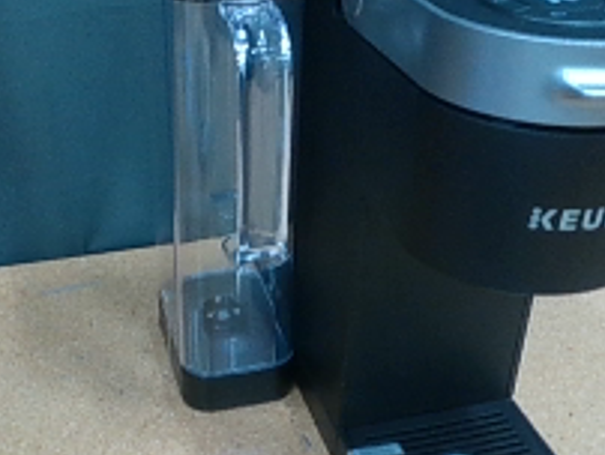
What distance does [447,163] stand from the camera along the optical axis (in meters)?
0.380

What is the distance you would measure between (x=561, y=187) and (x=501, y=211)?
2.5 cm

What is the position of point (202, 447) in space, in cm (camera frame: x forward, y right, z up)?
(57.4, -6.3, -13.8)

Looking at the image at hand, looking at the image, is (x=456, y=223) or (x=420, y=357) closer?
(x=456, y=223)

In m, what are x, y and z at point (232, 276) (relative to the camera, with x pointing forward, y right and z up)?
(0.563, -0.043, -0.031)

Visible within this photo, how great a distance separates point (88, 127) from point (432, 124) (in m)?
0.407

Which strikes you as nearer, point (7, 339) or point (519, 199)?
point (519, 199)

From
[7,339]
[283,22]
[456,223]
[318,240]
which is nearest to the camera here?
[456,223]

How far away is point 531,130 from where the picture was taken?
1.168 feet

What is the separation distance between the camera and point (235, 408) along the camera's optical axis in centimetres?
60.5

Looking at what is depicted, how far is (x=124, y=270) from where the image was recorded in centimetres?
73.8

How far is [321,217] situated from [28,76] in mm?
292

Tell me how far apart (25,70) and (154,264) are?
182mm

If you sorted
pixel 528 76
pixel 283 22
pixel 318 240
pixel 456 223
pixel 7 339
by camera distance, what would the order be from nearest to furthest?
1. pixel 528 76
2. pixel 456 223
3. pixel 283 22
4. pixel 318 240
5. pixel 7 339

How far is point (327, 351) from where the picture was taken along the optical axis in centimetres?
55.1

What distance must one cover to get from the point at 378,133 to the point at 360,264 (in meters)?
0.085

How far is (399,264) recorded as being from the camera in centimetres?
49.1

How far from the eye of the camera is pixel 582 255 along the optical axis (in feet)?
1.264

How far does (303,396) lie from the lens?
1.995 ft

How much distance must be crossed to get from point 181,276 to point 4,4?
0.258m

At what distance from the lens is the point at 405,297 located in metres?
0.506

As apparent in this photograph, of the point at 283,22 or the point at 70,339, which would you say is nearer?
the point at 283,22

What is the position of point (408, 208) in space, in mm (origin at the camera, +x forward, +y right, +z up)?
(409, 47, 9)
